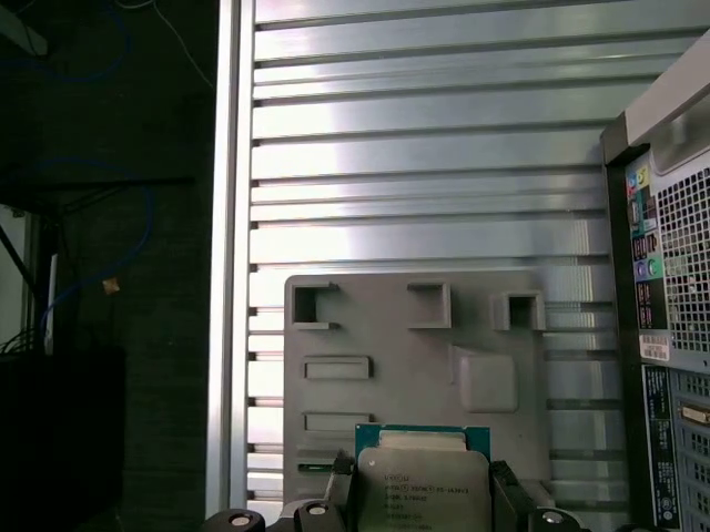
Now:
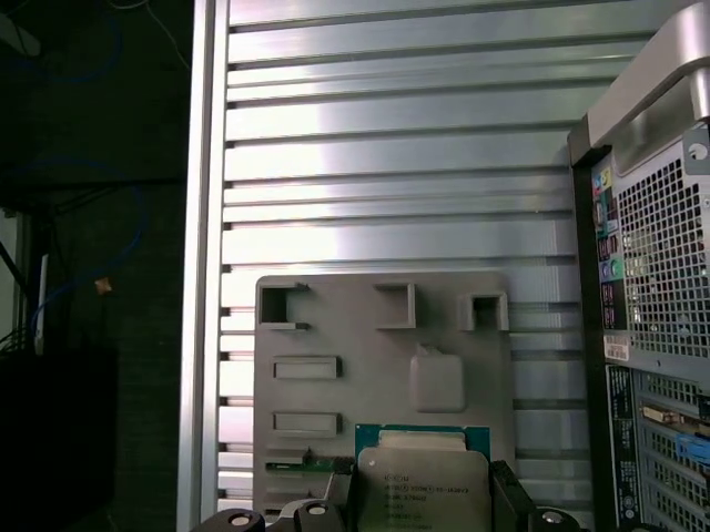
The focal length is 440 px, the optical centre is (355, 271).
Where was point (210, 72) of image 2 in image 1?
[236, 70]
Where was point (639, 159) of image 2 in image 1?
[680, 158]
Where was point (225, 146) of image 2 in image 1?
[252, 145]
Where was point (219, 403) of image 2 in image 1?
[247, 404]
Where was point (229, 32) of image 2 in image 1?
[254, 30]
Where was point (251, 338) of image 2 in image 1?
[280, 338]
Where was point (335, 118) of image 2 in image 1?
[361, 116]
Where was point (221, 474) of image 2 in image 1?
[250, 476]
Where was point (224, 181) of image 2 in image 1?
[251, 179]
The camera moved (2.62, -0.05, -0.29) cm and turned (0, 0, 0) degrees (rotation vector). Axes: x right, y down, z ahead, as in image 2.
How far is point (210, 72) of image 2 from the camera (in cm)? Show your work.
Same point in image 1: (236, 70)
Lens distortion: small
Without the rotation = (236, 70) rotated by (0, 0, 0) degrees = (236, 70)
Shift in x = 236 - 210 = 26 px
Pixels from centre = 236 - 355 = -119 px
Depth = (focal length * move right - pixels from centre * move ahead) / shift = (440 * 2.62 - (-119) * (-0.29)) / 26 = (1152.8 - 34.51) / 26 = 1118.29 / 26 = 43.0 cm
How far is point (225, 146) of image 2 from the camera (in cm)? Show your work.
Same point in image 1: (252, 145)
Lens distortion: small
Without the rotation = (252, 145) rotated by (0, 0, 0) degrees = (252, 145)
Shift in x = 252 - 225 = 27 px
Pixels from centre = 252 - 355 = -103 px
Depth = (focal length * move right - pixels from centre * move ahead) / shift = (440 * 2.62 - (-103) * (-0.29)) / 27 = (1152.8 - 29.87) / 27 = 1122.93 / 27 = 41.6 cm
